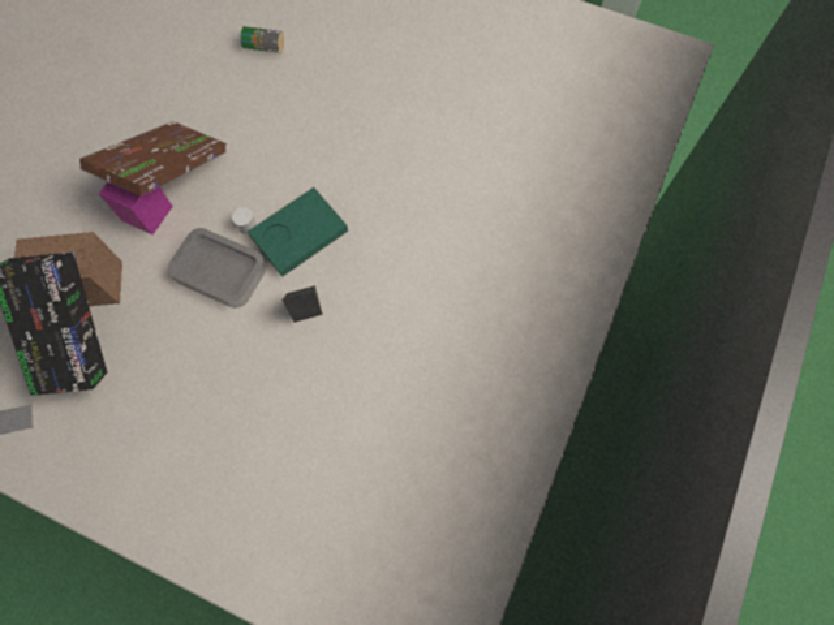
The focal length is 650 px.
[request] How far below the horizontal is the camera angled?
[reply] about 69 degrees
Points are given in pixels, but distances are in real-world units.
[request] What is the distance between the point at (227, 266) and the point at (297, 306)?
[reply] about 14 centimetres
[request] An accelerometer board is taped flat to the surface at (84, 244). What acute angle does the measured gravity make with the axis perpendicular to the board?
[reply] about 0 degrees
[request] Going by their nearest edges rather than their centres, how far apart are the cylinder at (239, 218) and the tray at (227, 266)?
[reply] about 2 centimetres
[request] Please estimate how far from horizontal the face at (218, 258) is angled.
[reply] about 0 degrees
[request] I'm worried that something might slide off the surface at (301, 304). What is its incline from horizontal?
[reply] about 90 degrees
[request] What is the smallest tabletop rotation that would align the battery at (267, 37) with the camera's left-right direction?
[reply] about 9 degrees
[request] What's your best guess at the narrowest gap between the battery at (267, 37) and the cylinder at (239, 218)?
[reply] about 29 centimetres
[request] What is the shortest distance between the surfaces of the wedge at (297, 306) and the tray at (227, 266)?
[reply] about 4 centimetres
